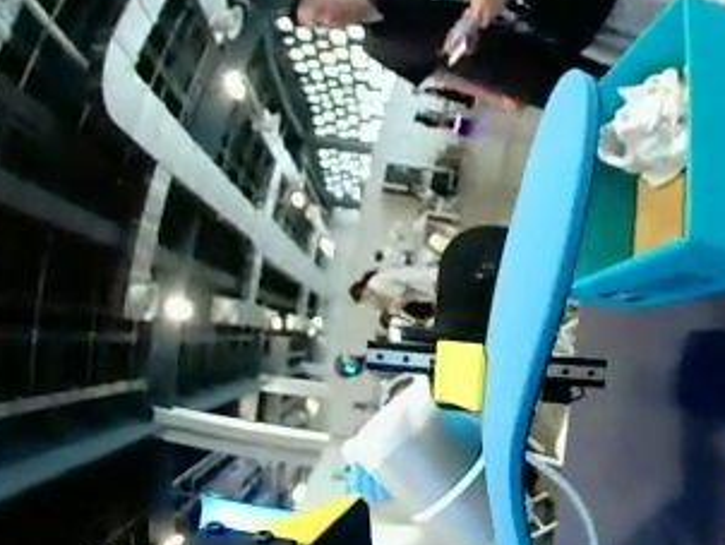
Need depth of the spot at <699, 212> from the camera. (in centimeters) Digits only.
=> 34.8
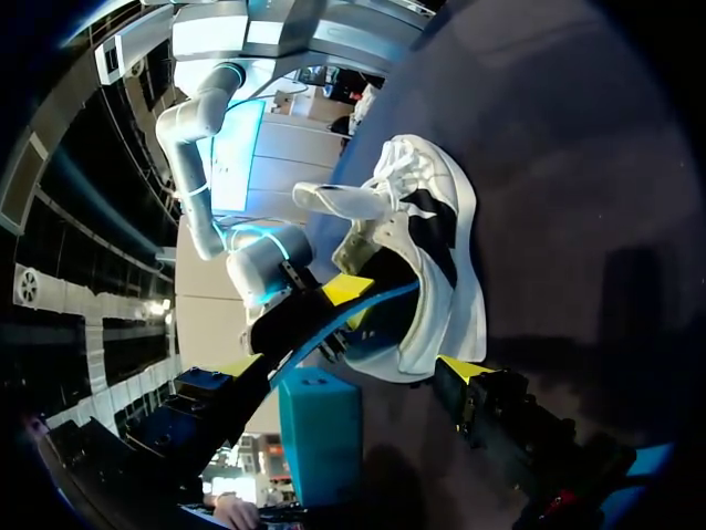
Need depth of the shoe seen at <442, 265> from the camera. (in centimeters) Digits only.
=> 18.6
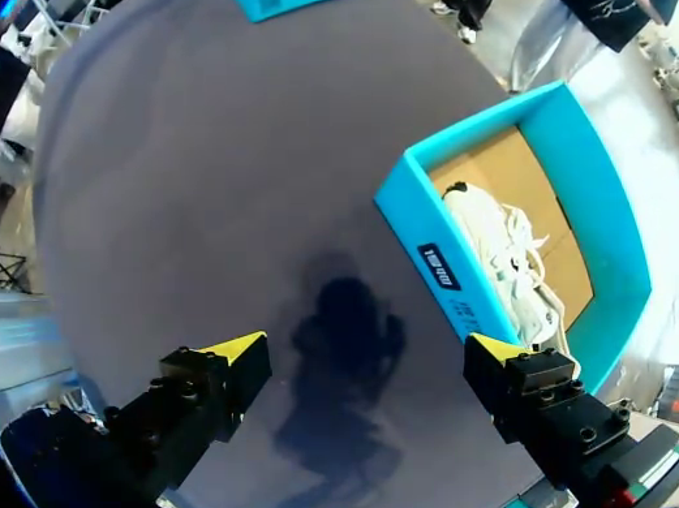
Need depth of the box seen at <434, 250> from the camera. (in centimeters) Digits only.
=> 25.3
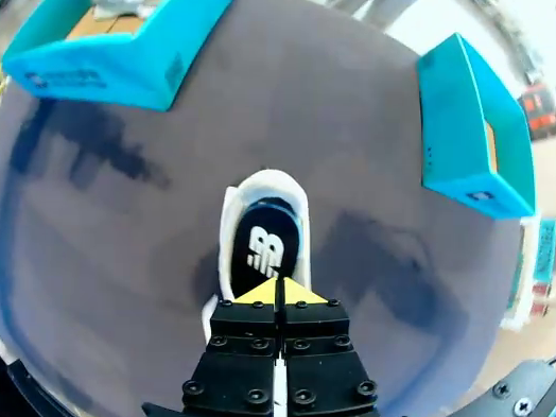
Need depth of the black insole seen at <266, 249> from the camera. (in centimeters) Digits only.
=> 19.0
